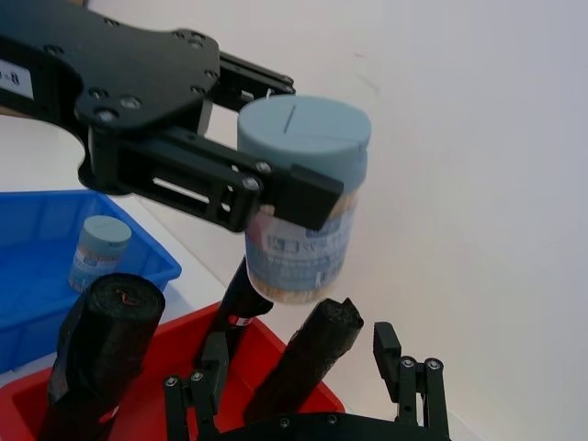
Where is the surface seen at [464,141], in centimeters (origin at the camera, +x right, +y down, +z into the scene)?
(18.0, -8.3, 37.3)

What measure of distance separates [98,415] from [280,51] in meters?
0.444

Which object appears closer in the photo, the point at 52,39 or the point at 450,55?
the point at 52,39

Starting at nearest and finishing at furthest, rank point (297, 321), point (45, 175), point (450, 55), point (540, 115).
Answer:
1. point (540, 115)
2. point (450, 55)
3. point (297, 321)
4. point (45, 175)

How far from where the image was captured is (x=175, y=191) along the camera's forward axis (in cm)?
12.5

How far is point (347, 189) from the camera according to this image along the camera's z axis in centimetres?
12.2

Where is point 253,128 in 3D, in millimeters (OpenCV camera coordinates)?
(-14, -34, 134)

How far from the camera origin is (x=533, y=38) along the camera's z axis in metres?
0.335

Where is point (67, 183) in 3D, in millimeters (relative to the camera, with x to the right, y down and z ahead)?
(-371, -63, 595)

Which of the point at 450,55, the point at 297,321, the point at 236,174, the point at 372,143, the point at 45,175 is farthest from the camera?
the point at 45,175

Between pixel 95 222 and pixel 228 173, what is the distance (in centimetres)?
34.7

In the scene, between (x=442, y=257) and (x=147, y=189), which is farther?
(x=442, y=257)

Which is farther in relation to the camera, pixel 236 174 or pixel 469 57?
pixel 469 57

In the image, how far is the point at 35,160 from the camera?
0.609 meters

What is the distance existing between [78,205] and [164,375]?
249 millimetres

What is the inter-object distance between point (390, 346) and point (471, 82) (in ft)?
1.102

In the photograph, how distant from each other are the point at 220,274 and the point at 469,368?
362mm

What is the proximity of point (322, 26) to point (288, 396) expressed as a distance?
424mm

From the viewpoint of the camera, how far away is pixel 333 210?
0.455ft

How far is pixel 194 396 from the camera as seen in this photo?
112 millimetres

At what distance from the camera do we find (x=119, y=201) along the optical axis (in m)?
0.618

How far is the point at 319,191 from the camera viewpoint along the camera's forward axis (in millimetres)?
123

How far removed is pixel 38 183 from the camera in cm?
56.4
